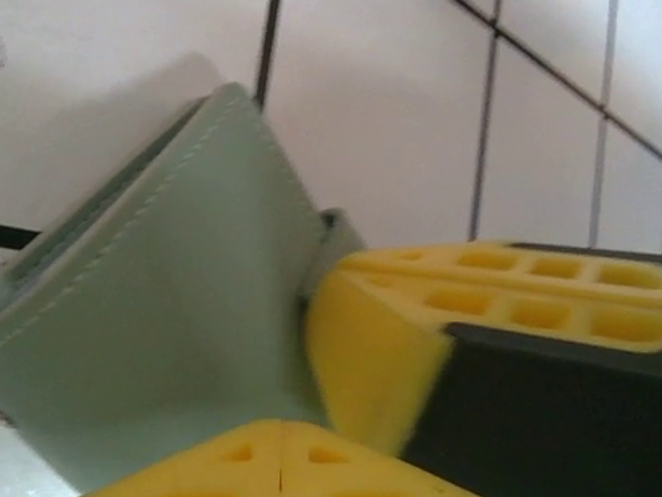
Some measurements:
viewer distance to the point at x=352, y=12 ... 170 mm.
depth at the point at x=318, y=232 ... 142 mm.
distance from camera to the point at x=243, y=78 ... 144 mm.
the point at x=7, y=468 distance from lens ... 109 mm.
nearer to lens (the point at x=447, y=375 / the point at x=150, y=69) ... The point at x=447, y=375.
